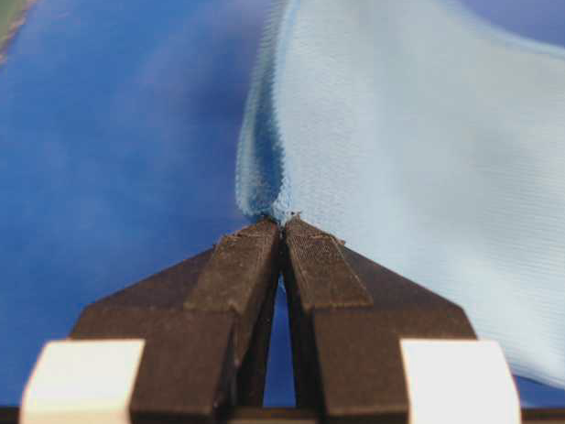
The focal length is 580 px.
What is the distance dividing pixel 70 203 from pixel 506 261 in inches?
7.69

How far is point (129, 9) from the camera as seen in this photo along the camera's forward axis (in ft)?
1.07

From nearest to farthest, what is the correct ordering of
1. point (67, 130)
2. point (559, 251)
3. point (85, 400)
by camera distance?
point (85, 400) → point (559, 251) → point (67, 130)

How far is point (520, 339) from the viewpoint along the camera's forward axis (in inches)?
8.32

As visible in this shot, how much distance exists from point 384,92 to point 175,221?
108 mm

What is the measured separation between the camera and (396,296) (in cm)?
9.9

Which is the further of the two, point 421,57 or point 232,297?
point 421,57

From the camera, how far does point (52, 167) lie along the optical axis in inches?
11.29

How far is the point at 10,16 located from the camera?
0.34 meters

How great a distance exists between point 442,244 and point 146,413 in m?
0.17

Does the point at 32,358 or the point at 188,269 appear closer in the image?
the point at 188,269

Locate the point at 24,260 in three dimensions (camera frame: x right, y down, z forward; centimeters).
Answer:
(-11.9, 2.2, 26.6)

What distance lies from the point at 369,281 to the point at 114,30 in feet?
0.87

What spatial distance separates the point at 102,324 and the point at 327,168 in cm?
15.2

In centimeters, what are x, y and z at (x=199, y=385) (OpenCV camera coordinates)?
(-1.2, 2.5, 8.2)

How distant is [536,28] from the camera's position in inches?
10.71

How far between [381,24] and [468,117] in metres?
0.06

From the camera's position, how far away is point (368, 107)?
24.7 centimetres

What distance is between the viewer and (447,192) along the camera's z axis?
23.8cm

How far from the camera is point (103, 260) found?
0.26 meters

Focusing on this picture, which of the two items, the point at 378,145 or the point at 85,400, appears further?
the point at 378,145

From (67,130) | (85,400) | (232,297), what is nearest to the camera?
(85,400)

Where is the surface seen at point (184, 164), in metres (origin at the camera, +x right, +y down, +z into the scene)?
(-0.046, -0.022, 0.274)
